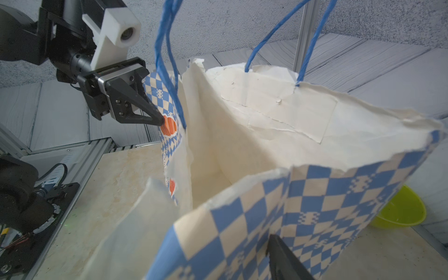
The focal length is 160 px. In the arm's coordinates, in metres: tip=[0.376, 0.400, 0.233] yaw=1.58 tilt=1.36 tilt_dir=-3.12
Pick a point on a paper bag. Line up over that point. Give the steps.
Paper bag: at (266, 116)
Where the gripper would land: below the image
Offset right in the image ≈ 0.054 m
Offset up in the image ≈ 0.131 m
Image right, in the arm's axes = (cos(yaw), sin(yaw)) = (cos(1.58), sin(1.58)) = (-0.009, 1.000)
Image up, in the arm's axes = (-sin(yaw), cos(yaw)) = (-1.000, -0.009)
Move = offset right × image right + offset up × image up = 0.054 × (-0.009, 1.000) + 0.131 × (-1.000, -0.009) = (-0.131, 0.053) m
Goal = tip + move = (0.376, 0.400) + (-0.131, 0.053) = (0.245, 0.453) m
Length of the move = √((-0.131)² + 0.053²) = 0.141 m
Lined up to begin with (within 0.02 m)? 0.141 ≥ 0.02, so no
